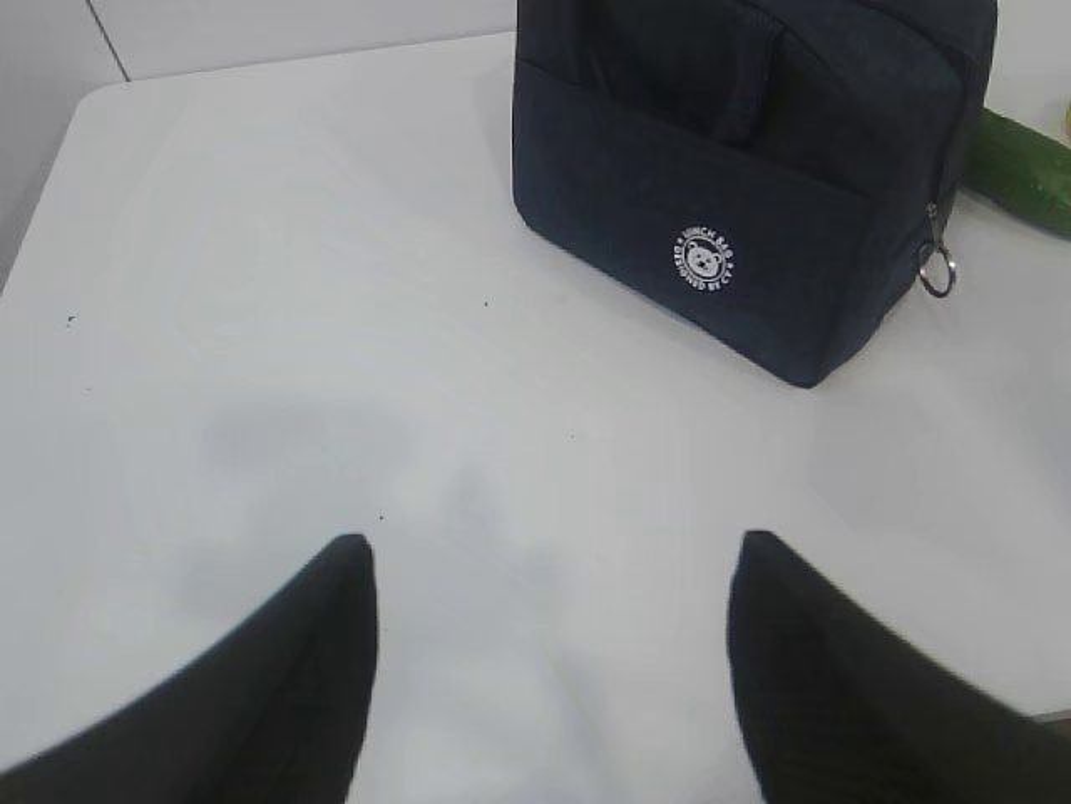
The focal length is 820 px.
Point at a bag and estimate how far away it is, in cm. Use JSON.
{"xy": [753, 168], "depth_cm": 36.6}
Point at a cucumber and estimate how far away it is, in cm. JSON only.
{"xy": [1024, 164], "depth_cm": 47.8}
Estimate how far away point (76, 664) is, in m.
0.36
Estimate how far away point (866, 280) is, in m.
0.37
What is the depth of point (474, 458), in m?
0.41
